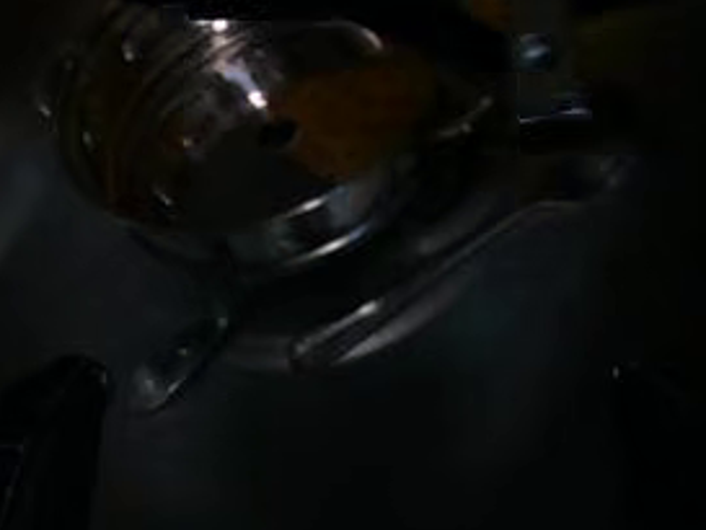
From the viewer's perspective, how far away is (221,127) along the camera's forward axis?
0.466 metres

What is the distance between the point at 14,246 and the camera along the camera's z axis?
1.468 ft

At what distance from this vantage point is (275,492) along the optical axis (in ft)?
1.253

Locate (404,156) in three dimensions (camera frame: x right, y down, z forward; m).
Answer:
(0.020, -0.044, 0.418)

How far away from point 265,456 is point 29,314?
4.84 inches

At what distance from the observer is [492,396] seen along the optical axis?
15.25 inches

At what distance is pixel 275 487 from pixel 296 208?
0.353ft

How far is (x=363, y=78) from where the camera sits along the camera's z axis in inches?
17.98

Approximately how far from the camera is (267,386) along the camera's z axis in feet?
1.332

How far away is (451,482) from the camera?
37.3 centimetres

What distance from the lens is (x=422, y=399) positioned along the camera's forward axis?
1.287 feet

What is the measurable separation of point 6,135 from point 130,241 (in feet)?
0.261

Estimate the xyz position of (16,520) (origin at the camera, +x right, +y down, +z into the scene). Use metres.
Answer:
(-0.025, 0.019, 0.076)

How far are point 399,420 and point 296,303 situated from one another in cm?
6.5

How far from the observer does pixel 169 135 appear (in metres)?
0.459

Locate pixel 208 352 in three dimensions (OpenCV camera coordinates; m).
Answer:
(-0.059, 0.035, 0.416)

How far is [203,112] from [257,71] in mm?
31

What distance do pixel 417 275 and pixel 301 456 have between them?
86mm
